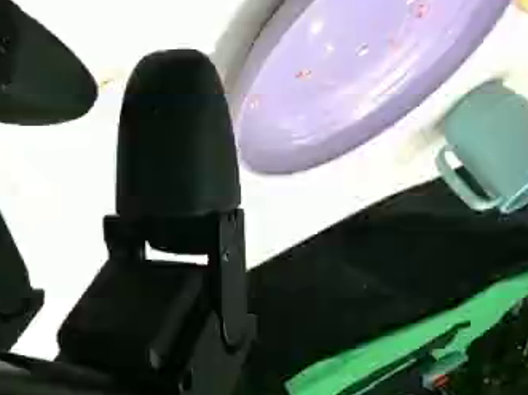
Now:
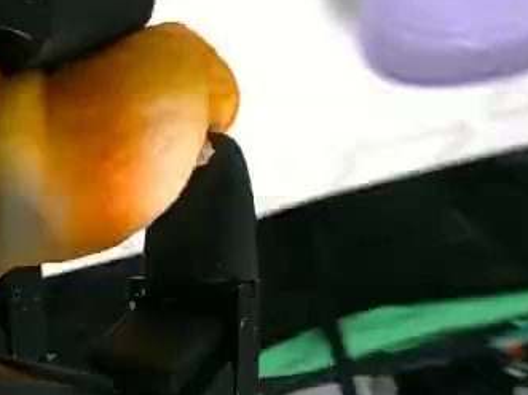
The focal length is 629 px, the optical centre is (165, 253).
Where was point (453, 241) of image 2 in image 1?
[356, 292]
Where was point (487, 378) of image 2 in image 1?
out of view
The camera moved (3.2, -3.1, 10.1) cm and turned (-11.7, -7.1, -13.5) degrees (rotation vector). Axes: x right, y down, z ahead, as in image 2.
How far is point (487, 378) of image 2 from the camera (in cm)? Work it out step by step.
Same point in image 1: out of view, so can't triangulate
Depth by eye ≈ 330.9 cm
